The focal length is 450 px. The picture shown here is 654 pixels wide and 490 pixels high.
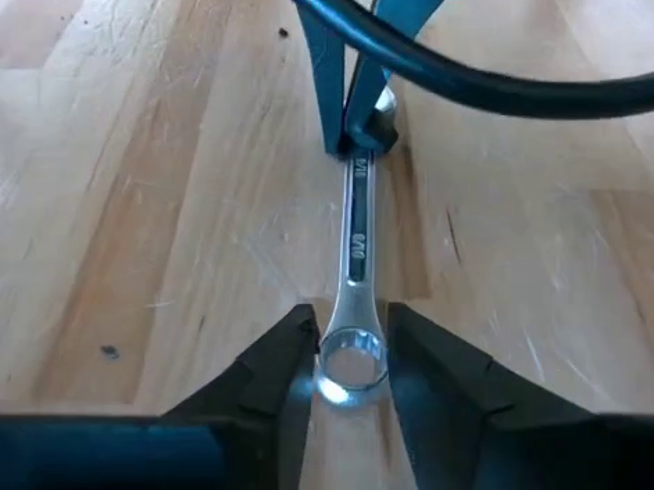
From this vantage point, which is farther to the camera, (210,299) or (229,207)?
(229,207)

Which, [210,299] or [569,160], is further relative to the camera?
[569,160]

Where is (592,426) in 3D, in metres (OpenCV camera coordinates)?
(0.023, 0.016, 0.040)

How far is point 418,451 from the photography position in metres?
0.08

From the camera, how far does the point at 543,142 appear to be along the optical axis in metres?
0.18

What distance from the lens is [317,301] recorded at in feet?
0.47

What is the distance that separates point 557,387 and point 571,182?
83mm

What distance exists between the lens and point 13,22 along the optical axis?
0.793ft

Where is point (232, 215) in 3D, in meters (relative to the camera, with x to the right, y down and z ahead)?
(-0.034, -0.011, 0.162)

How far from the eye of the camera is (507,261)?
151 mm

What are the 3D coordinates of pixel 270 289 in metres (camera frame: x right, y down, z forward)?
(-0.018, 0.014, 0.144)

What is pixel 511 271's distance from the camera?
14.8 cm

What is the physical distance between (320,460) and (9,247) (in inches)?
5.06

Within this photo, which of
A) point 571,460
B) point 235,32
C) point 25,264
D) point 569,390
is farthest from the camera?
point 235,32

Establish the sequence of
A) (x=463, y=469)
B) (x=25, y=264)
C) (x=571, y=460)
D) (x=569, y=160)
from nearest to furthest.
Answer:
(x=571, y=460)
(x=463, y=469)
(x=25, y=264)
(x=569, y=160)

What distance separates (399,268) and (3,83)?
207 mm

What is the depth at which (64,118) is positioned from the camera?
0.638 feet

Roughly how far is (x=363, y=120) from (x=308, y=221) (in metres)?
0.05

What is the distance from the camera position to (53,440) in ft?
0.11

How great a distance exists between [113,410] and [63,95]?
0.510 feet

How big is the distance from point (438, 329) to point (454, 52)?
0.18 meters

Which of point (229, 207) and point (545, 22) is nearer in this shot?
point (229, 207)

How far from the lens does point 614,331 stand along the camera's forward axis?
136 mm
